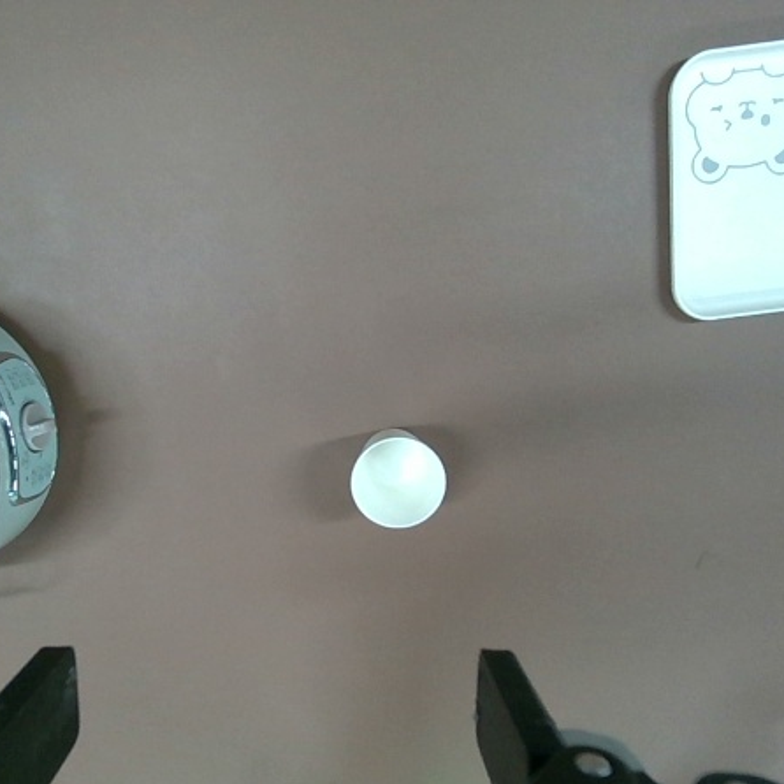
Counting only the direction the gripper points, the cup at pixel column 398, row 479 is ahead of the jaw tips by 0.391 metres.
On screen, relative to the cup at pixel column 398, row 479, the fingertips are lower.
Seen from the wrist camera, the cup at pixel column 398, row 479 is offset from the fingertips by 0.073 metres right.
